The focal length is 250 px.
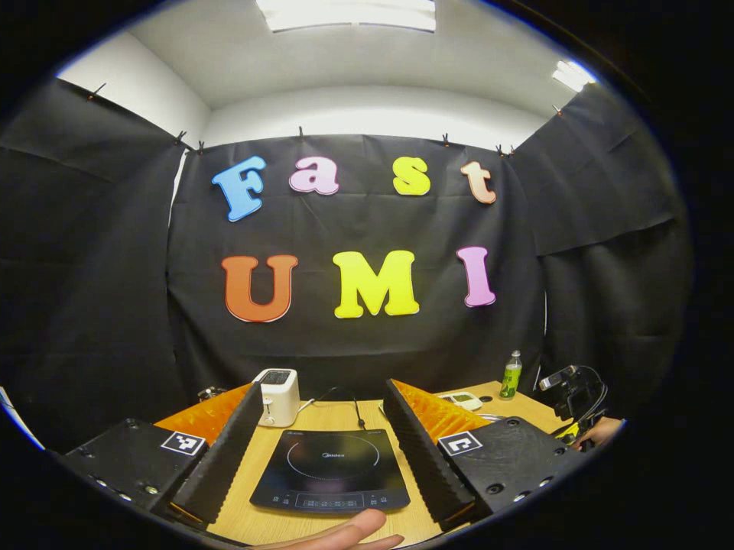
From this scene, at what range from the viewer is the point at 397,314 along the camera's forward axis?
0.960 meters

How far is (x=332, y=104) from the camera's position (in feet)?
4.729

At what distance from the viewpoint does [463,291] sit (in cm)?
99.6

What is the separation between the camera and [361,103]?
56.92 inches

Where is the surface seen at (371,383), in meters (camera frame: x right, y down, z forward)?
(0.033, 0.492, 0.892)

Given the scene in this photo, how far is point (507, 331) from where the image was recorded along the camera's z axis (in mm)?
995

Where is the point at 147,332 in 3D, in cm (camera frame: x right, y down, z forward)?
(-84.0, 25.8, 63.6)

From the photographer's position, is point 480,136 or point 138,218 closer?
point 138,218

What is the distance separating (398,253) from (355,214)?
0.273m

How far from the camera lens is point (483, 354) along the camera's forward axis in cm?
96.5

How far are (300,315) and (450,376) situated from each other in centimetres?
70.5

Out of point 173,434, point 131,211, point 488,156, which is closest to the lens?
point 173,434

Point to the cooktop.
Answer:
(332, 469)

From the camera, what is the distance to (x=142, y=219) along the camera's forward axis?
26.89 inches

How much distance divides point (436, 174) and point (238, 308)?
1.173 metres

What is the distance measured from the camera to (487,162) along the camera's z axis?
113.6cm

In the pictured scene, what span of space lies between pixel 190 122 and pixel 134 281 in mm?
1578

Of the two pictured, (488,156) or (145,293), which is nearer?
(145,293)
